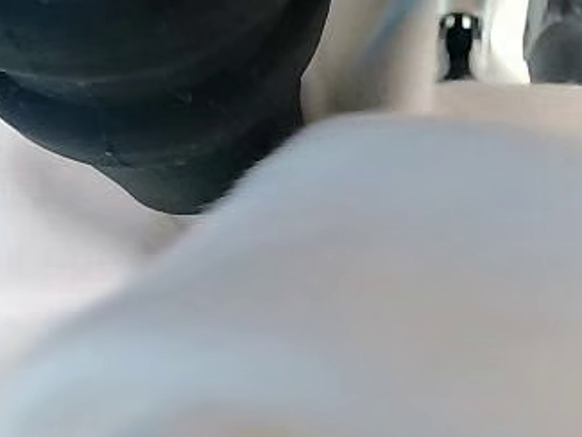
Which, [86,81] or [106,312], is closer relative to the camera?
[86,81]

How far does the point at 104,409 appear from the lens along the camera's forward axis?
0.275ft

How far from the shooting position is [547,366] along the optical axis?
2.92 inches

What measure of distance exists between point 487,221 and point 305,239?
2.8cm

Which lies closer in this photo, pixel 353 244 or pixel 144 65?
pixel 144 65

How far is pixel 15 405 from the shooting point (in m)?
0.091

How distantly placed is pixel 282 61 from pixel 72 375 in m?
0.054

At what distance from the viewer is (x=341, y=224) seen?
88 millimetres

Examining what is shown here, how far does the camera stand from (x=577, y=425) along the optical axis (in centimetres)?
7.1

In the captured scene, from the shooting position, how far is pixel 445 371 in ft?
0.253

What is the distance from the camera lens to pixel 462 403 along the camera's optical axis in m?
0.075

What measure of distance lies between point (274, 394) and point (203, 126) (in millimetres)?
38

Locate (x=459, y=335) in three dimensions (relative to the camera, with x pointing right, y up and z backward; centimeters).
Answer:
(2.4, -1.7, -7.8)

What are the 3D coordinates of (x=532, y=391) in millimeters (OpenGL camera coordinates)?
(33, -23, -74)

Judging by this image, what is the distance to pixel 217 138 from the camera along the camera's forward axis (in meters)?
0.074

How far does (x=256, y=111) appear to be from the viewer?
0.074 metres

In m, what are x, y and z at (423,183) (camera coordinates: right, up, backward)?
(0.021, 0.005, -0.086)

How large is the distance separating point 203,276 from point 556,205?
0.180 ft

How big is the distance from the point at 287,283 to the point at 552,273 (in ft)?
0.129

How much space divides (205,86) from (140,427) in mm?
46
